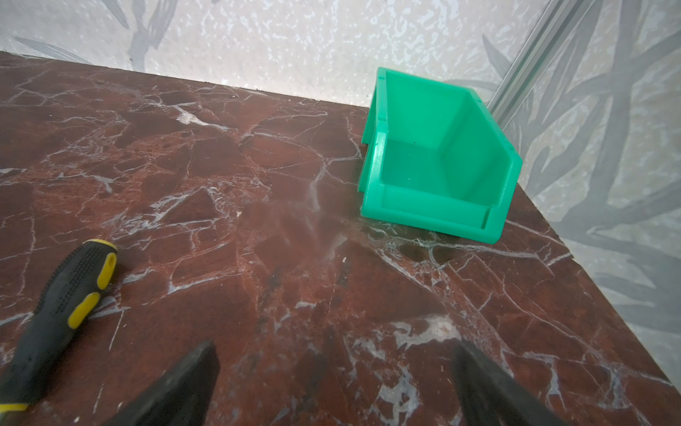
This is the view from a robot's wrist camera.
Question: I need to line up with the screwdriver @ (x=79, y=281). How far sideways (meters)? Reply in plain English.
Answer: Something like 0.147 m to the left.

Question: Would the gripper still be short of the screwdriver @ (x=79, y=281) after advancing 0.02 m in the direction it points?
Answer: yes

